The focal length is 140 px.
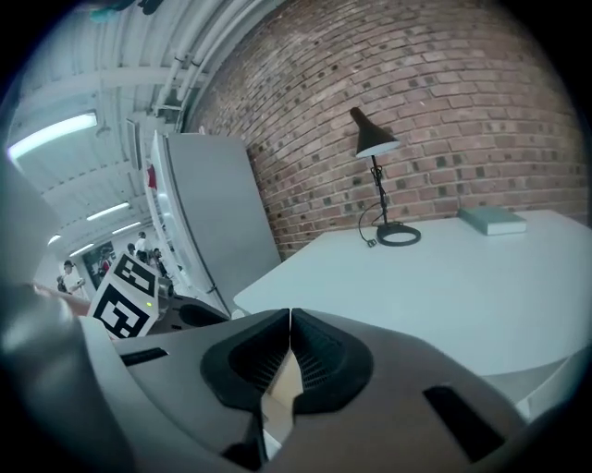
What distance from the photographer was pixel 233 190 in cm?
74.3

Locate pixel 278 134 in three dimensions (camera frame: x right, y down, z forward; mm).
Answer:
(-91, -622, 717)

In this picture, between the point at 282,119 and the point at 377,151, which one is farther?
the point at 282,119

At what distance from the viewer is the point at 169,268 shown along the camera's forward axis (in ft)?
5.257

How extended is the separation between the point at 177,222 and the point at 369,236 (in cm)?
80.6

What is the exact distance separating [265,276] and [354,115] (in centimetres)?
67.5

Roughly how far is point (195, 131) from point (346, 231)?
6.462ft

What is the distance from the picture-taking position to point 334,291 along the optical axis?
0.288 m

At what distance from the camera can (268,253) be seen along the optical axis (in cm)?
91.0

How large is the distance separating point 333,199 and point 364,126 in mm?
377

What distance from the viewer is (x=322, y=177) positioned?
68.4 centimetres

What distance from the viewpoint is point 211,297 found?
2.014 ft

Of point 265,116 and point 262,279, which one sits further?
point 265,116

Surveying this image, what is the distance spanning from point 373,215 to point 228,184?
2.542 ft

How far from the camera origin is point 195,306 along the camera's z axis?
18.0cm

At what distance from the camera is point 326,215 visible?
74.5cm

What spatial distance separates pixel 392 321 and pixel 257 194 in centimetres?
91.0

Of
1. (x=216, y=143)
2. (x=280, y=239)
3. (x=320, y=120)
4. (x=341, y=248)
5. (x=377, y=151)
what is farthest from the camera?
(x=280, y=239)

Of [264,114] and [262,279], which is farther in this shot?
[264,114]

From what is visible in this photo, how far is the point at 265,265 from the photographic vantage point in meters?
0.883

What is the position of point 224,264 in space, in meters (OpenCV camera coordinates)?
(-0.359, 0.132, 0.672)

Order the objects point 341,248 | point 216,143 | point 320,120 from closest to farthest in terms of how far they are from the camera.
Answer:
point 341,248 → point 320,120 → point 216,143

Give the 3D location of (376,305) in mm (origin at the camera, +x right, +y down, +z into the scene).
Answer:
(144, 115, 211)
